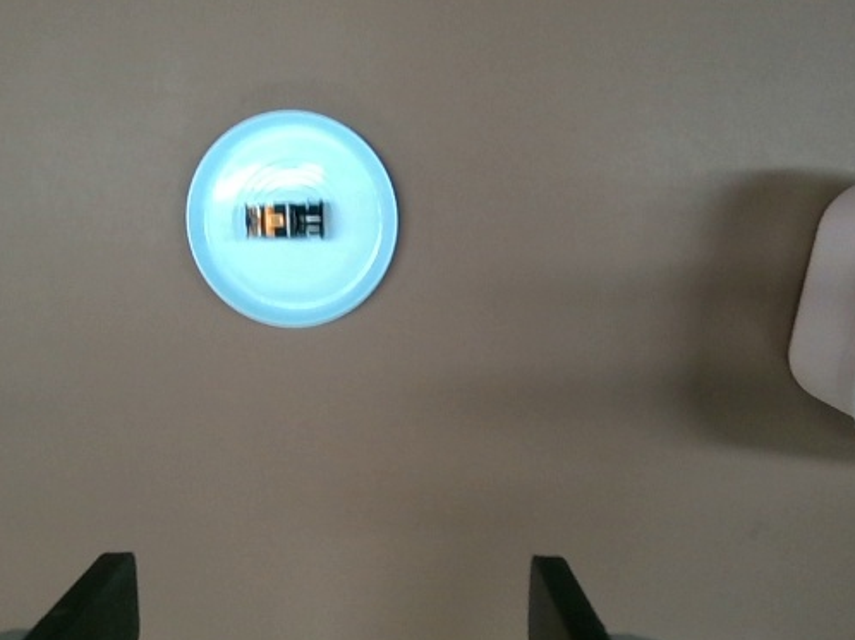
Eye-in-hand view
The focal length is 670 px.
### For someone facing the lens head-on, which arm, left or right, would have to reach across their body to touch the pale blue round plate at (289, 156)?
left

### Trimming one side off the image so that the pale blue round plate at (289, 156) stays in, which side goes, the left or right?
right

